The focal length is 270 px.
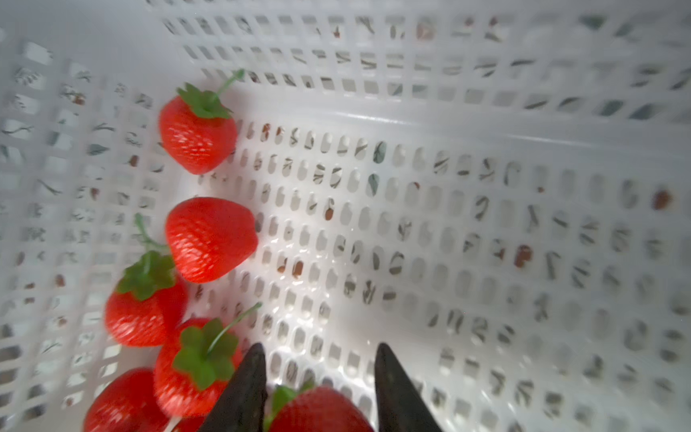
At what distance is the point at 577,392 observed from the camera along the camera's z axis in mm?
110

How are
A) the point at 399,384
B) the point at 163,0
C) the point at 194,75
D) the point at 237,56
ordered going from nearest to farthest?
the point at 399,384 → the point at 163,0 → the point at 237,56 → the point at 194,75

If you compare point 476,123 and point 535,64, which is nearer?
point 535,64

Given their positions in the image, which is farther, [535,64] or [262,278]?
[262,278]

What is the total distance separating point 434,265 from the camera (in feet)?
0.407

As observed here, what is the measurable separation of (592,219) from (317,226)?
0.367 ft

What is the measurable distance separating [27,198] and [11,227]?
0.012m

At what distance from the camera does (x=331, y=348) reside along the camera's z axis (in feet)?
0.439

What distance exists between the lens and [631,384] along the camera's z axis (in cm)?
10.7

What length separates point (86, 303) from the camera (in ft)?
0.430

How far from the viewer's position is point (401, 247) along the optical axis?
12.8 centimetres

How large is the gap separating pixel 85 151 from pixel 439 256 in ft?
0.554

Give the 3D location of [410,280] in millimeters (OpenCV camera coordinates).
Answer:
(29, 27, 126)

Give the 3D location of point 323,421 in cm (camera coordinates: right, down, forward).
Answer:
(-0.6, 5.1, 7.4)

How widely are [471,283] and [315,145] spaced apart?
9.6 cm

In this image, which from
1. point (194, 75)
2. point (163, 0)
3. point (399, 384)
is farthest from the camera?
point (194, 75)

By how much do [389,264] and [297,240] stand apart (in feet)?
0.159

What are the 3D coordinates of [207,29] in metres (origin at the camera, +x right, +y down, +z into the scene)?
(-0.061, -0.076, 0.110)

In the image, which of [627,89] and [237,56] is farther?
[237,56]

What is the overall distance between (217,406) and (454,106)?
0.128 meters

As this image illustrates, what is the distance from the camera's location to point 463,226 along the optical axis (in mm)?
122

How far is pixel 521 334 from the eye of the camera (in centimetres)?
11.5

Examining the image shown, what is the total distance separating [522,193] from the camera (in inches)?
4.58
